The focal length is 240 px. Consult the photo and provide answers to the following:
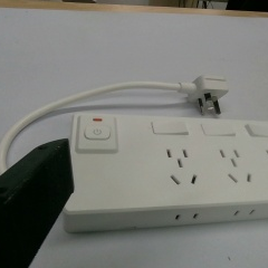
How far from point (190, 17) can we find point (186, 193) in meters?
0.432

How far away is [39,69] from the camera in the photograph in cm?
27.5

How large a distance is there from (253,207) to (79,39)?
297 mm

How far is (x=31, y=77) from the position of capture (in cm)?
26.4

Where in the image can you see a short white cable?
(57,105)

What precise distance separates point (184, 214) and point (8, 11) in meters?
0.381

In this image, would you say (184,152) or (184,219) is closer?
(184,219)

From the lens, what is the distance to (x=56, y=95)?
248 mm

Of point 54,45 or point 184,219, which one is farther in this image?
point 54,45

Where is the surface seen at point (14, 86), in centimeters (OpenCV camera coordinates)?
(-11.7, -4.7, 24.9)

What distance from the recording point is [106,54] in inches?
12.67

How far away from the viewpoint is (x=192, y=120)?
21.0 cm

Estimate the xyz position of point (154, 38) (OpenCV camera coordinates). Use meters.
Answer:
(0.033, -0.150, 0.378)

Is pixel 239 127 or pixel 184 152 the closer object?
pixel 184 152

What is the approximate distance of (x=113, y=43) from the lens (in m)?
0.346

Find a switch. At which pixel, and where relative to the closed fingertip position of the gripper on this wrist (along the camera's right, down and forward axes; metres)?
(96, 134), offset (-0.045, -0.007, 0.066)

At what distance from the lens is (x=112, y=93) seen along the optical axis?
0.263 meters

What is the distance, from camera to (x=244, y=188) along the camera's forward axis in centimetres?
16.6

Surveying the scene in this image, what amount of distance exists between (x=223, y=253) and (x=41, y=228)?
0.426ft

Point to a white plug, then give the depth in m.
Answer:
(207,92), 0.245 m
